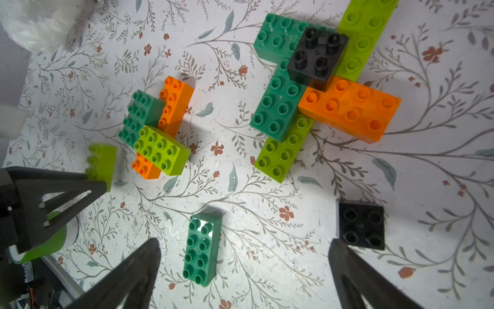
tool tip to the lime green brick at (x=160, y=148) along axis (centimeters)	11.1
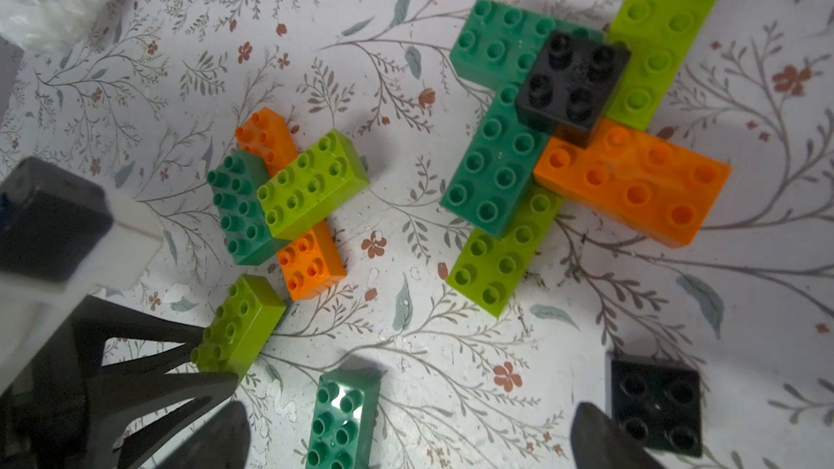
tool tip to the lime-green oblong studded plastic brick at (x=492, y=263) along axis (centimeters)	8.7
